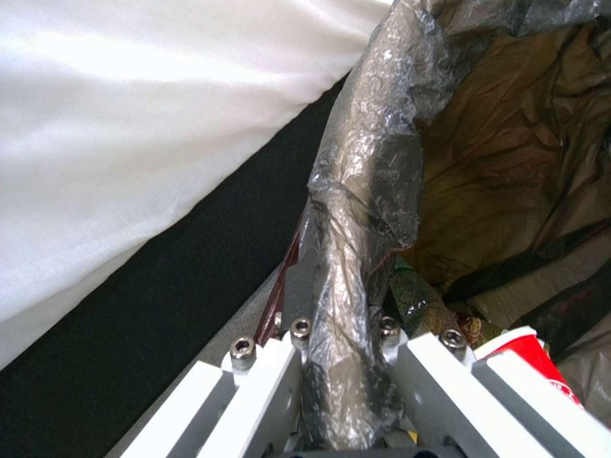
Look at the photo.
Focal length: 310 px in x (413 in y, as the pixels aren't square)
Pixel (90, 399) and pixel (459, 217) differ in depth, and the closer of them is pixel (459, 217).
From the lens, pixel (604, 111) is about 8 inches away.
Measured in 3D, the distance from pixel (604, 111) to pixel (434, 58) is 6 inches.
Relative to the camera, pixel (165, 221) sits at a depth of 13 inches.
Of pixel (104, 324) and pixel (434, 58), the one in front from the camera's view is pixel (434, 58).
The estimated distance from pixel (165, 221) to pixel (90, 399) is 6 inches.
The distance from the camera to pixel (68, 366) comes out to 11 inches.
